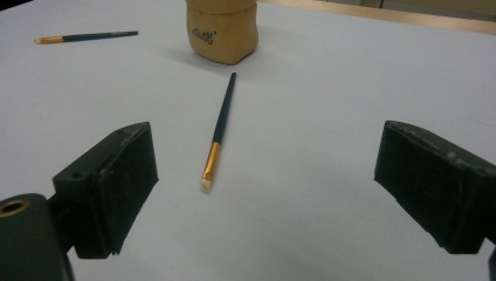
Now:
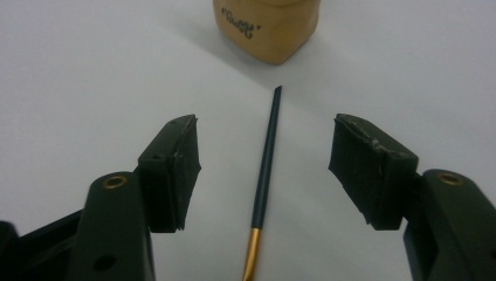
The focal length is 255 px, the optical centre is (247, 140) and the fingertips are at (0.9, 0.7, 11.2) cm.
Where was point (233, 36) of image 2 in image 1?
[201, 48]
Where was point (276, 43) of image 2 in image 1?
[228, 44]
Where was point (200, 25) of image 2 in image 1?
[180, 50]
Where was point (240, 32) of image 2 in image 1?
[204, 41]
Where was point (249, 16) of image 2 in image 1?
[208, 27]
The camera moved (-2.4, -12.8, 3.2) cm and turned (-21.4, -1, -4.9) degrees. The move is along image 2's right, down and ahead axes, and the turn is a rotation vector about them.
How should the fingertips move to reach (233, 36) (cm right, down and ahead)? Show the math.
Match in image 1: (201, 48)
Lens distortion: small
Corrected for the turn = (201, 48) rotated by (21.4, 1, 4.9) degrees = (209, -88)
Parallax in y = -88 − 36 = -124 px
Pixels from centre = -88 − 140 = -228 px
Depth = (focal length × move down − pixels from centre × move ahead) / parallax = (255 × (-12.8) − (-228) × 3.2) / (-124) = (-3264 − (-729.6)) / (-124) = -2534.4 / (-124) = 20.4 cm
Right of the camera = (x − centre x) × depth / focal length = (233 − 247) × 20.4 / 255 = -1.1 cm
Down from the camera = (y − centre y) × depth / focal length = (36 − 140) × 20.4 / 255 = -8.3 cm
Offset = (right, down, depth) − fingertips = (-1.1, -8.3, 20.4) − (0.9, 0.7, 11.2) = (-2.0, -9.0, 9.2) cm
Between the fingers? no
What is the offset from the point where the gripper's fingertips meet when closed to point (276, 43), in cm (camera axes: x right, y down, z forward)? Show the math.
Match in image 1: (228, 44)
Lens distortion: small
Corrected for the turn = (228, 44) rotated by (21.4, 1, 4.9) degrees = (243, -91)
Parallax in y = -91 − 43 = -134 px
Pixels from centre = -91 − 140 = -231 px
Depth = (focal length × move down − pixels from centre × move ahead) / parallax = (255 × (-12.8) − (-231) × 3.2) / (-134) = (-3264 − (-739.2)) / (-134) = -2524.8 / (-134) = 18.8 cm
Right of the camera = (x − centre x) × depth / focal length = (276 − 247) × 18.8 / 255 = 2.1 cm
Down from the camera = (y − centre y) × depth / focal length = (43 − 140) × 18.8 / 255 = -7.2 cm
Offset = (right, down, depth) − fingertips = (2.1, -7.2, 18.8) − (0.9, 0.7, 11.2) = (1.2, -7.9, 7.6) cm
Between the fingers? no
